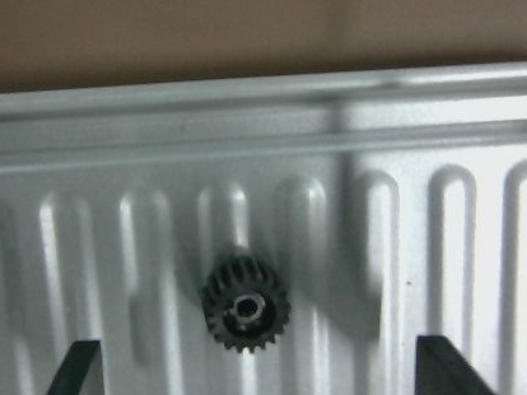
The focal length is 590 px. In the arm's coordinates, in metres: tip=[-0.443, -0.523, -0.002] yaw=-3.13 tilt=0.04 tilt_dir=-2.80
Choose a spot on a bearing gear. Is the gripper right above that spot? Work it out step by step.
Bearing gear: at (245, 308)
Where the gripper would land: (254, 350)
Offset right in the picture ≈ -0.003 m
Offset up in the picture ≈ 0.016 m
Picture right, in the arm's axes = (cos(yaw), sin(yaw)) = (cos(-3.13), sin(-3.13)) = (-1.000, -0.012)
Picture up, in the arm's axes = (-sin(yaw), cos(yaw)) = (0.012, -1.000)
Move = offset right · picture right + offset up · picture up = -0.003 · (-1.000, -0.012) + 0.016 · (0.012, -1.000) = (0.003, -0.016) m
Target = tip + move = (-0.443, -0.523) + (0.003, -0.016) = (-0.440, -0.539) m
Length of the move = √(0.003² + (-0.016)²) = 0.016 m
Lined up (within 0.02 m)? 0.016 < 0.02, so yes
